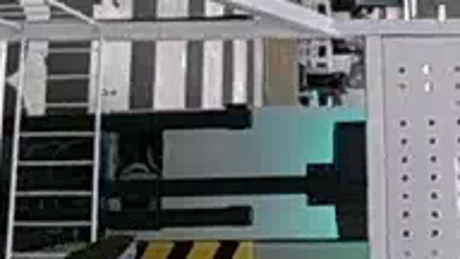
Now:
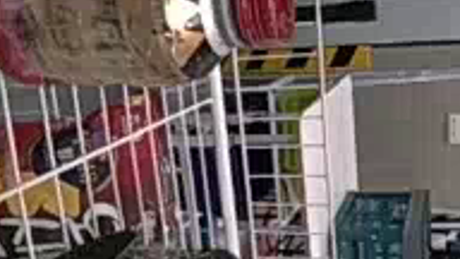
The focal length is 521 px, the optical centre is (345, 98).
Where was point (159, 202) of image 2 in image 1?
out of view
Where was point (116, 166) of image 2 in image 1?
out of view
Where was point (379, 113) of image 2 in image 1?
out of view
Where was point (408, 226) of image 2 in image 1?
out of view
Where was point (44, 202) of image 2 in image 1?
out of view
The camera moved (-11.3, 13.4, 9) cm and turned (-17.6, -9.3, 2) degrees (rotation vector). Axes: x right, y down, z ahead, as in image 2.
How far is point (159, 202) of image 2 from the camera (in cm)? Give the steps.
Same point in image 1: out of view, so can't triangulate
Estimated depth ≈ 49.5 cm
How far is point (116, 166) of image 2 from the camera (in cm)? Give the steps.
Same point in image 1: out of view, so can't triangulate
Estimated depth ≈ 46.8 cm
